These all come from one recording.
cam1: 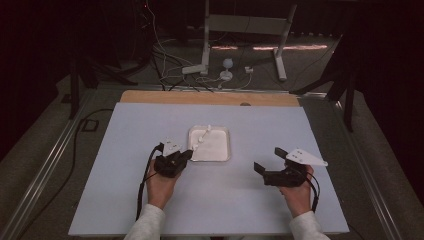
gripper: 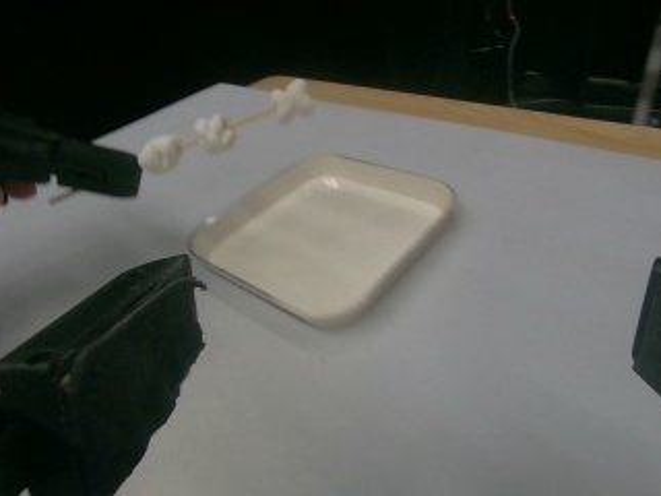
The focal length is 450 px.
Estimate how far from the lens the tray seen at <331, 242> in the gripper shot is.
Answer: Estimated at 31.8 centimetres.
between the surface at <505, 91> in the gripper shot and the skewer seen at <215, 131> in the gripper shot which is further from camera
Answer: The surface at <505, 91> in the gripper shot is further away.
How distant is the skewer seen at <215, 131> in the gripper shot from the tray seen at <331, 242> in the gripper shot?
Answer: Roughly 10.5 centimetres in a straight line.
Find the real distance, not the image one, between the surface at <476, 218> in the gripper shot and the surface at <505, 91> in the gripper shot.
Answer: Roughly 164.7 centimetres.
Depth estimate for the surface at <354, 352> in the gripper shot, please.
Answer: Approximately 24.1 centimetres.
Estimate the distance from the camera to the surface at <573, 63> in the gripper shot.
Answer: 153.9 centimetres or so.
